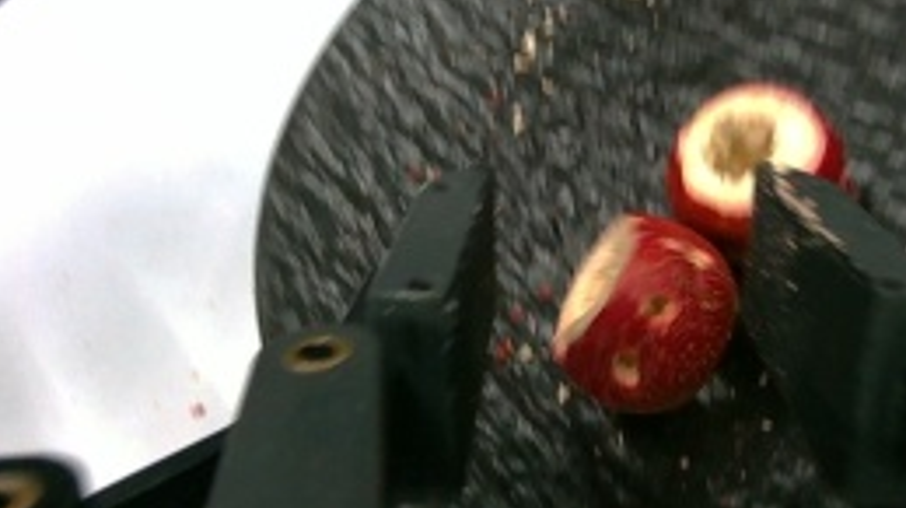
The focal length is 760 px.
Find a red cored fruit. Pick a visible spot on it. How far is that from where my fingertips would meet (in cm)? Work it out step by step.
Where the fingertips would meet: at (625, 219), depth ≈ 11.2 cm
Red cored fruit: at (753, 124), depth ≈ 11.7 cm
Ahead = object depth - fingertip depth = 11.7 - 11.2 = 0.5 cm
Right of the fingertips ≈ 2.0 cm
Down from the fingertips ≈ -1.4 cm
Total distance = √(ahead² + right² + down²) = √(0.5² + 2.0² + (-1.4)²) = 2.5 cm
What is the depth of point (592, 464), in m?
0.123
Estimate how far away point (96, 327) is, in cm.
22.5
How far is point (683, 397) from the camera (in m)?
0.098
